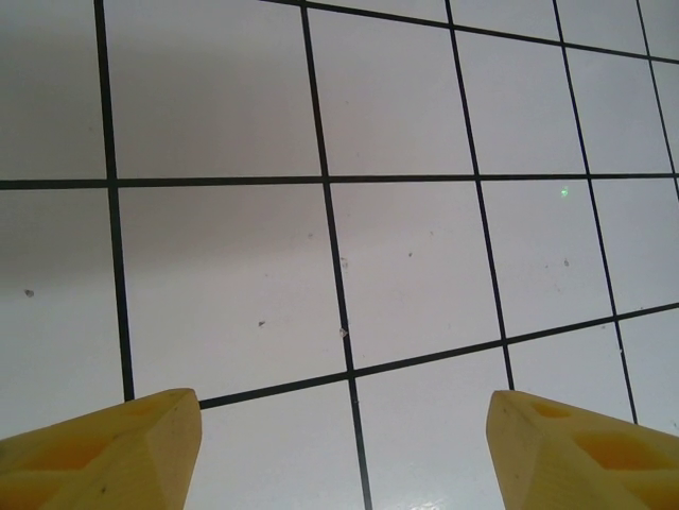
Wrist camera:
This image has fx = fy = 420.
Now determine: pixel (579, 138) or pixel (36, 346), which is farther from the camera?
pixel (579, 138)

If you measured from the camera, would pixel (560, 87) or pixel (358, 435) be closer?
pixel (358, 435)

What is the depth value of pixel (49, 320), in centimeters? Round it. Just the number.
17

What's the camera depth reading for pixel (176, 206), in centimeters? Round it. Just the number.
19

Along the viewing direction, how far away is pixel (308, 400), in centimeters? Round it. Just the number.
20

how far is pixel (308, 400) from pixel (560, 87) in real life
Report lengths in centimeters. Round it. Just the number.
27

